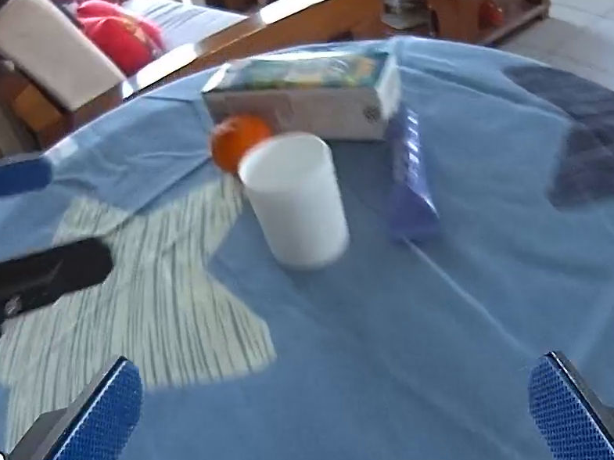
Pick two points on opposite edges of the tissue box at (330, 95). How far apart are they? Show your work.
Physical size ≈ 13.1 cm
Edges: (202, 95), (400, 95)
Size in pixels = 400 - 202 = 198 px
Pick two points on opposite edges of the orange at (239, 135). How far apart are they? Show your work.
Physical size ≈ 4.1 cm
Edges: (214, 163), (258, 115)
Size in pixels = sqrt((258 - 214)^2 + (163 - 115)^2) = 65 px
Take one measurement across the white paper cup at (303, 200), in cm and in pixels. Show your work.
Physical size ≈ 4.0 cm
Edges: (254, 212), (340, 192)
Size in pixels = sqrt((340 - 254)^2 + (212 - 192)^2) = 88 px
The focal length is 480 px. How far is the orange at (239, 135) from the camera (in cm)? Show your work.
Distance = focal length * physical size / size in pixels = 480 * 4.1 / 65 = 30.3 cm
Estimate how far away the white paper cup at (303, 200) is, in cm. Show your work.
Distance = focal length * physical size / size in pixels = 480 * 4.0 / 88 = 21.8 cm
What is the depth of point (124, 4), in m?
2.42
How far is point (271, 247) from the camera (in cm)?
23.9
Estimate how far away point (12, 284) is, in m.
0.12
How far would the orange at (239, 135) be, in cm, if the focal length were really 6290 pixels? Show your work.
Distance = focal length * physical size / size in pixels = 6290 * 4.1 / 65 = 396.8 cm
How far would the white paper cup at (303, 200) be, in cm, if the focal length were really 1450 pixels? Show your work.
Distance = focal length * physical size / size in pixels = 1450 * 4.0 / 88 = 65.9 cm
